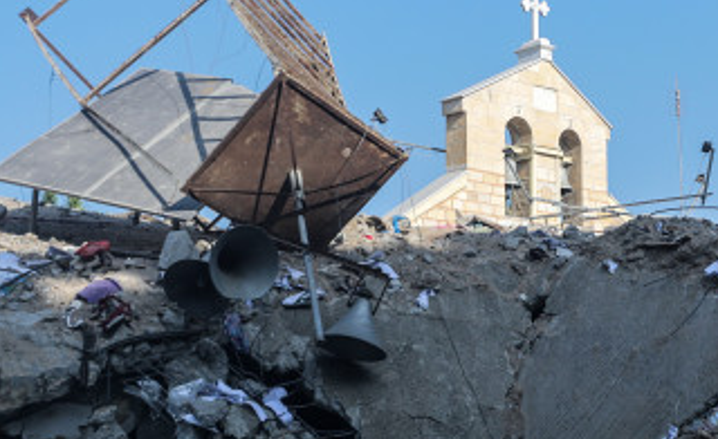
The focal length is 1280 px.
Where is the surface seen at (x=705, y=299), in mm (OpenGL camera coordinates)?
(2534, -586, -9170)

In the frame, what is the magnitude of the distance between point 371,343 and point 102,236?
3582 millimetres

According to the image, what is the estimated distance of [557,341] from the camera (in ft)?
32.5

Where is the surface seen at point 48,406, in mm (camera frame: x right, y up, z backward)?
(-2027, -1230, -8679)

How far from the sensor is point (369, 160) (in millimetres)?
10052

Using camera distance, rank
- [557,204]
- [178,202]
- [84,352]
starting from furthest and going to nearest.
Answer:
1. [557,204]
2. [178,202]
3. [84,352]

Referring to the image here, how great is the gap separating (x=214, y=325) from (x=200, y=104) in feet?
9.24

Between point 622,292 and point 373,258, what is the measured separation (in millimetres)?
2098

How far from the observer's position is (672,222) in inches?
439

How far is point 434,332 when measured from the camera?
9830 mm

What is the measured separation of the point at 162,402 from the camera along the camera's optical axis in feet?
28.1

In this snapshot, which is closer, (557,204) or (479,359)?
(479,359)

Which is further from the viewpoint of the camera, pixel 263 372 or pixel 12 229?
pixel 12 229

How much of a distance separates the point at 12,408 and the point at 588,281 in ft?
15.0

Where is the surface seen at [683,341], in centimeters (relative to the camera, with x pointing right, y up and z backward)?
(230, -87, -892)

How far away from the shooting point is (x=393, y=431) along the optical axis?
886 cm

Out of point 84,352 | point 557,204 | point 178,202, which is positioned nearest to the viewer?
point 84,352

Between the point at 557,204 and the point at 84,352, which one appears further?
the point at 557,204

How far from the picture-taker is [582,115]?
17057mm

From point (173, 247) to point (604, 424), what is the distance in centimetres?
330

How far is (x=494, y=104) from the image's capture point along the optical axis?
16351 millimetres

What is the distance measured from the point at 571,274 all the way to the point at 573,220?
542cm

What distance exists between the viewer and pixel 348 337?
8.86m
